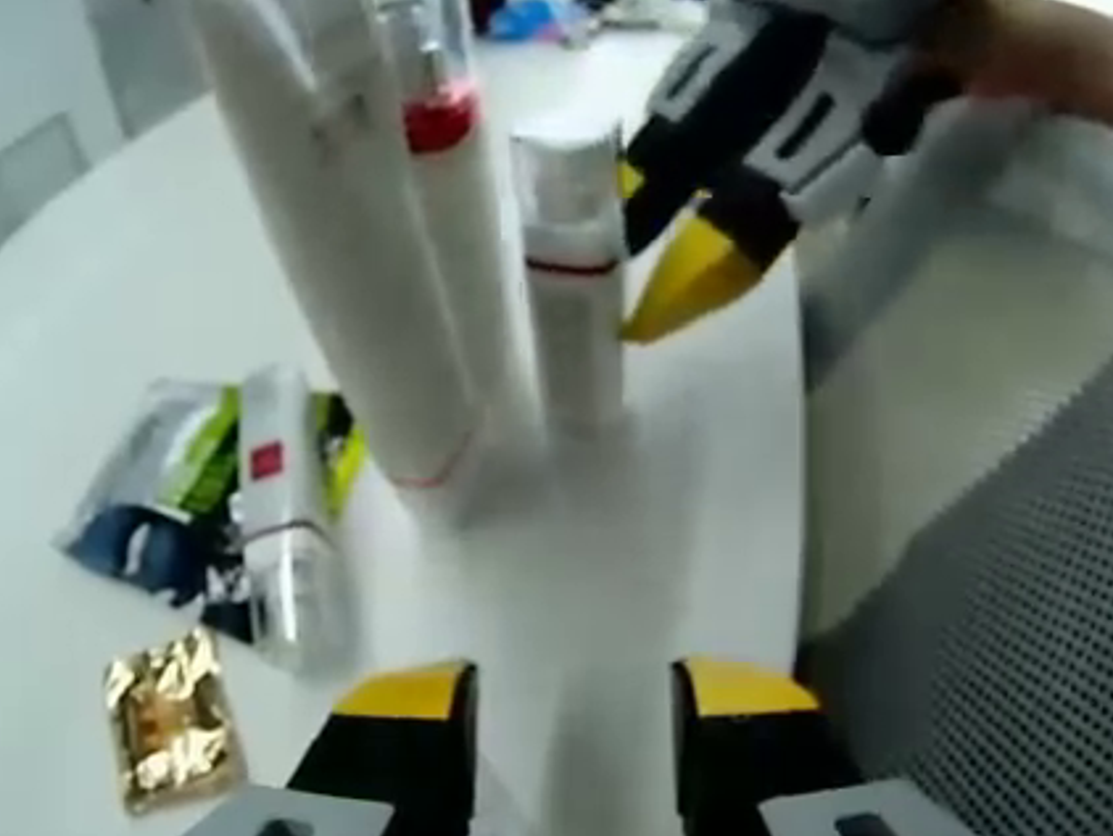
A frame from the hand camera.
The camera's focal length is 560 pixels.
<question>Which of the tall white tube or the short white bottle @ [576, 278] would a ball rolled straight from the camera at constant speed hit first, if aimed at each in turn?</question>
<answer>the tall white tube</answer>
<question>Would a camera move just long enough to touch the tall white tube be too short to touch the short white bottle @ [576, 278]?</question>
<answer>yes</answer>
<question>To get the tall white tube more centred, should the arm rotate the camera a bit left?</question>
<answer>yes</answer>
<question>From which side should air be blown at the tall white tube to move it away from the photo's middle, left or right?</question>
<answer>right</answer>
